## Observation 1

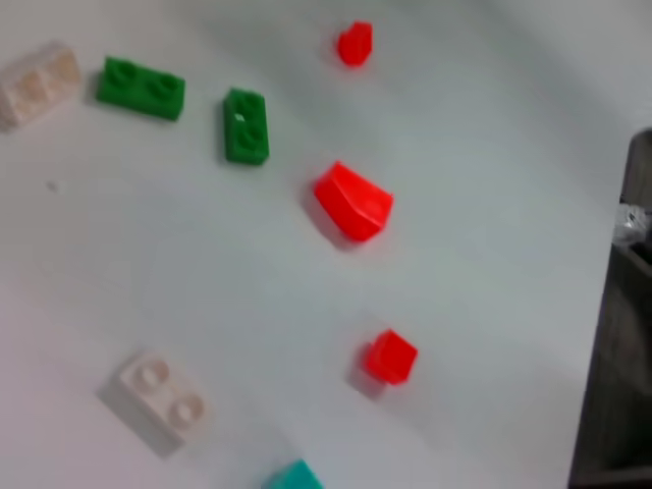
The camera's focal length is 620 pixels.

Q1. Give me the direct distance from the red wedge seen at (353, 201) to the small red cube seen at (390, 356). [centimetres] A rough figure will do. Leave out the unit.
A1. 7

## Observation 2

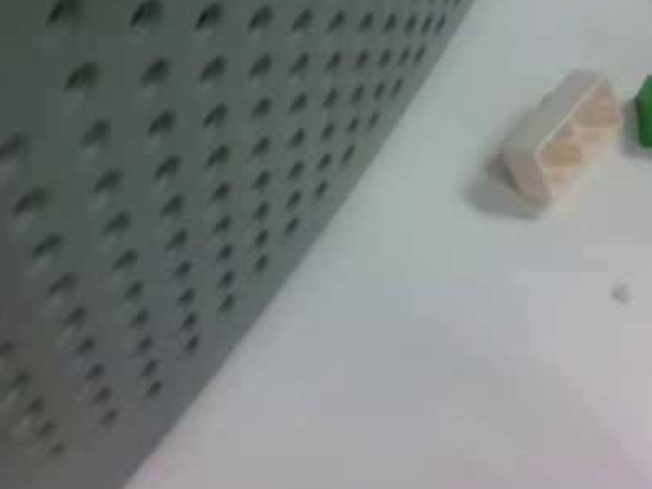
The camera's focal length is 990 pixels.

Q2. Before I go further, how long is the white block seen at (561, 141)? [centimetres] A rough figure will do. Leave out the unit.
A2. 3

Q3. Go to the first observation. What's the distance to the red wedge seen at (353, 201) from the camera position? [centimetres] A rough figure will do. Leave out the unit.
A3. 26

